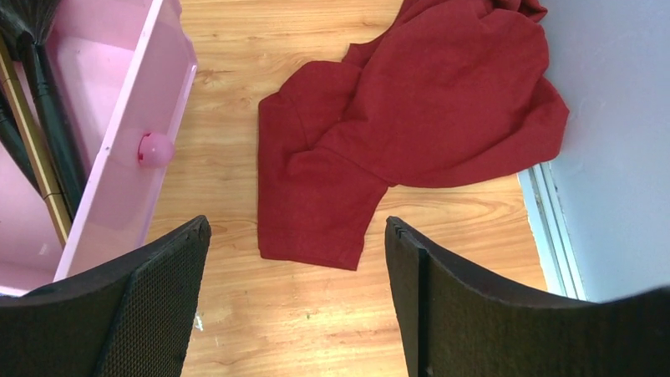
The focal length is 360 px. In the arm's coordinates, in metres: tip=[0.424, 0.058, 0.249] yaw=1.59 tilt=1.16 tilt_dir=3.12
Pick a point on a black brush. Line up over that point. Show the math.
Black brush: at (17, 3)
Going straight down, the gripper lands at: (284, 261)
Offset right in the image ~ -0.152 m
Offset up in the image ~ 0.121 m
Image right, in the arm's axes = (cos(yaw), sin(yaw)) = (cos(1.59), sin(1.59)) = (-0.019, 1.000)
Image up, in the arm's axes = (-sin(yaw), cos(yaw)) = (-1.000, -0.019)
Move = offset right * image right + offset up * image up = -0.152 * (-0.019, 1.000) + 0.121 * (-1.000, -0.019) = (-0.118, -0.154) m
Goal = tip + move = (0.424, 0.058) + (-0.118, -0.154) = (0.306, -0.096) m
Distance to move = sqrt((-0.118)**2 + (-0.154)**2) = 0.194 m
Lined up before moving (within 0.02 m)? 0.194 >= 0.02, so no
